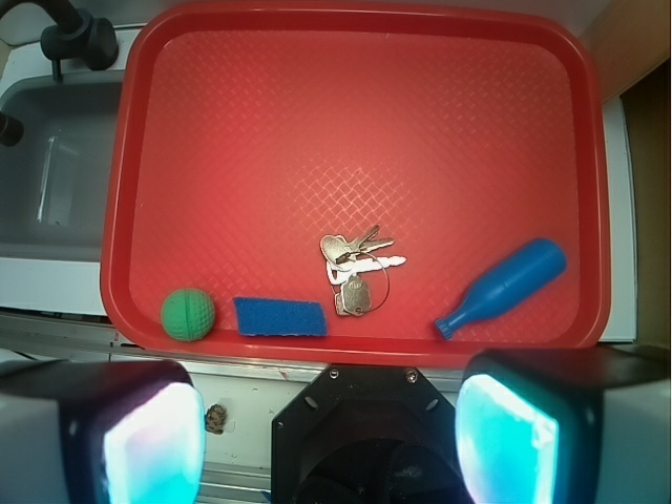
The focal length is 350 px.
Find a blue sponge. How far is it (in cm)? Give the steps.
Position in the image: (279, 316)
Edge pixels: (236, 317), (324, 317)
Size in pixels = 324 - 236 = 88 px
True size ~ 6.9 cm
Depth = focal length * true size / size in pixels = 350 * 6.9 / 88 = 27.4 cm
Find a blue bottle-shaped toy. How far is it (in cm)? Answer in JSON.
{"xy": [504, 287], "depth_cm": 25.9}
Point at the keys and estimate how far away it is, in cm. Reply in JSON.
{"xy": [357, 268], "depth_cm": 28.2}
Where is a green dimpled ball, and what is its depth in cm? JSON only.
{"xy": [188, 315], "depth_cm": 25.9}
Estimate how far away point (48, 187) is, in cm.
33.9
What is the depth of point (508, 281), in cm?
25.9
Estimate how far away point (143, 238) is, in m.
0.291
